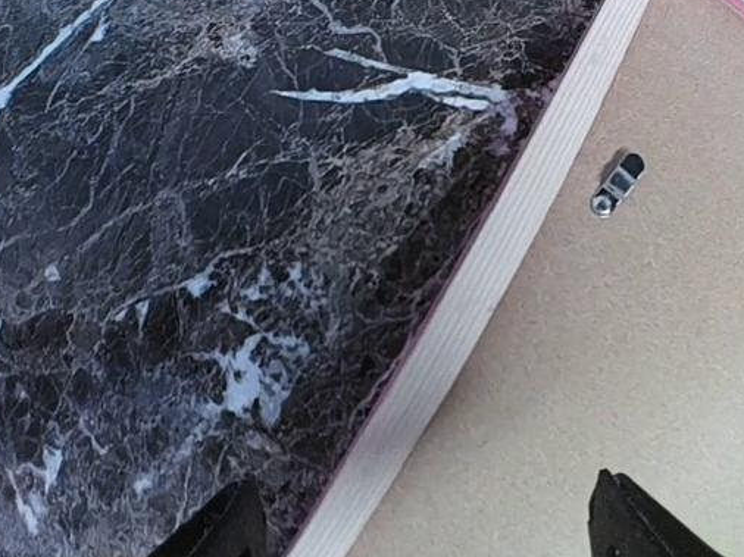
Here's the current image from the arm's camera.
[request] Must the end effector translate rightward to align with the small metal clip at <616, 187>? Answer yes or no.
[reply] yes
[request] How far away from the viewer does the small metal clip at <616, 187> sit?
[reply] ~0.150 meters
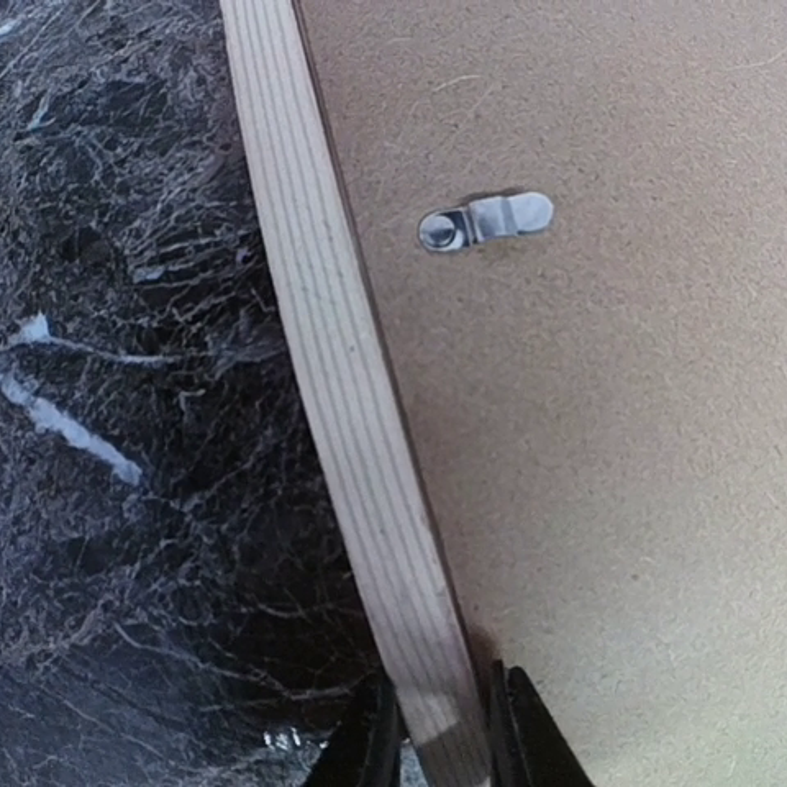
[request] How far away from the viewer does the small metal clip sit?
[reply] ~0.103 meters
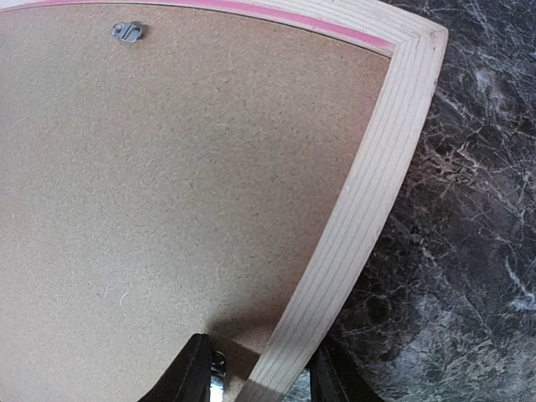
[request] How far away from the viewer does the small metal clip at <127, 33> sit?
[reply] ~0.099 meters
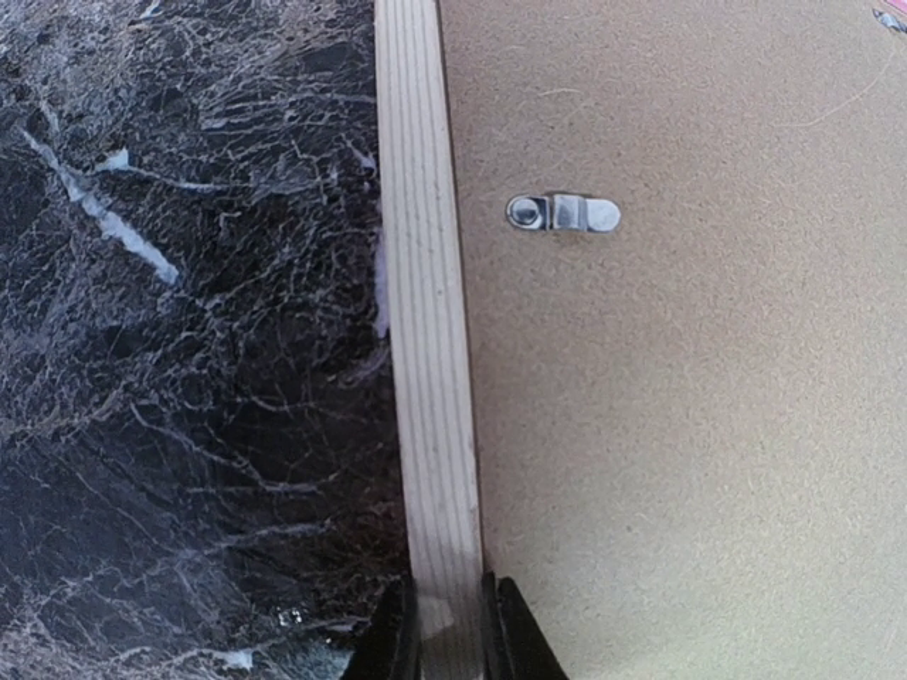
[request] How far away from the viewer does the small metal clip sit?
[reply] ~0.102 meters
